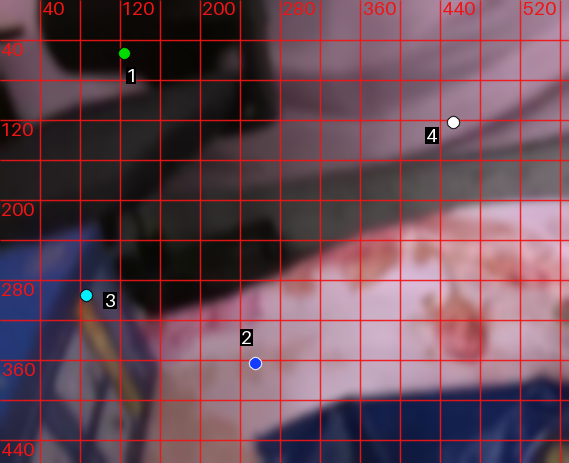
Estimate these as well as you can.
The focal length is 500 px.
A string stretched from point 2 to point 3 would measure 76 millimetres.
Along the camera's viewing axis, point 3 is 162 millimetres out.
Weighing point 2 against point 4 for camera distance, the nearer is point 2.
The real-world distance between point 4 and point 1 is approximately 641 millimetres.
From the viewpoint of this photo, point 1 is 849 millimetres away.
